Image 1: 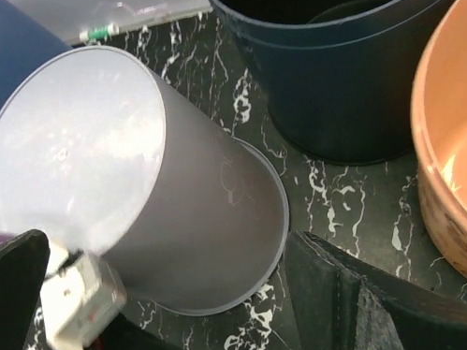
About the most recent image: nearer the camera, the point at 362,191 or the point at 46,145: point at 46,145
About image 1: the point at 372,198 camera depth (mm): 490
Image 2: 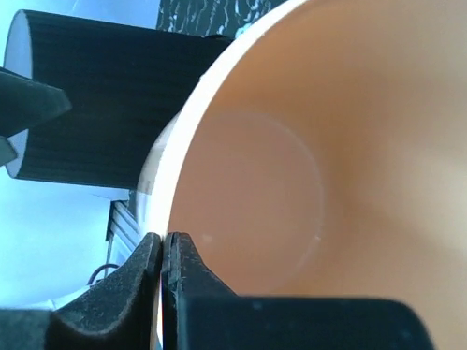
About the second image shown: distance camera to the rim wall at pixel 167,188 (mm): 145
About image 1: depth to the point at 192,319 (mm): 515
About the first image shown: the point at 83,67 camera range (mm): 316
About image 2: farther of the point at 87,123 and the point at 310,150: point at 87,123
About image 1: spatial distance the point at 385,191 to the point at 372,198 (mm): 16
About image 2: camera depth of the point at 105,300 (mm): 78
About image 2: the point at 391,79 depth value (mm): 214
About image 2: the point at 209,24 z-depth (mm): 614
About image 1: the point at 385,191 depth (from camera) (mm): 487
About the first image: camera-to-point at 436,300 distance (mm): 90
